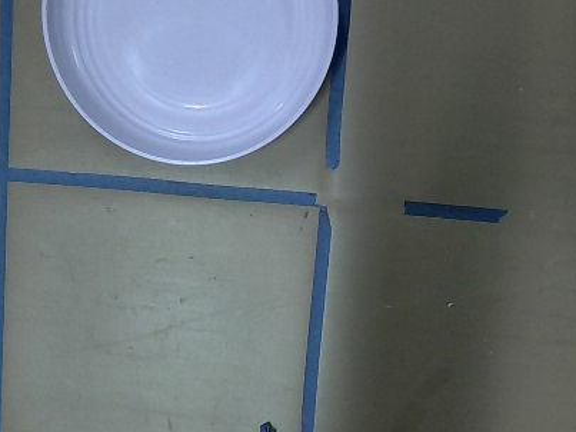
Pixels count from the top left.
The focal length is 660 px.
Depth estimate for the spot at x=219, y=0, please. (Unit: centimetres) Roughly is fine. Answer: About 46 cm
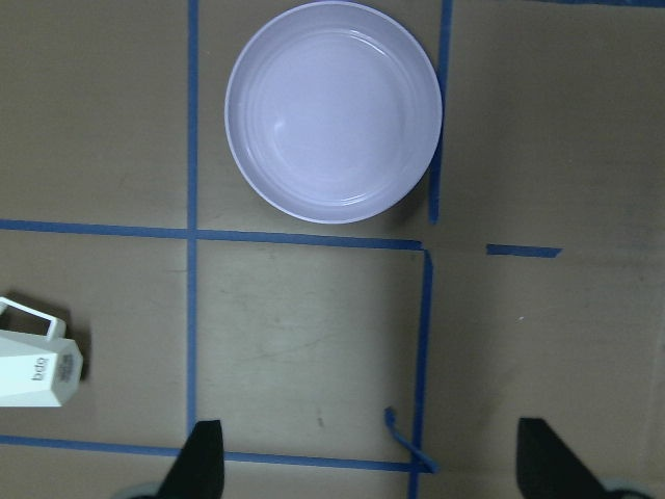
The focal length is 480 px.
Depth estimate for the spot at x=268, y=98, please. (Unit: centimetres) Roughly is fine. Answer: About 46 cm
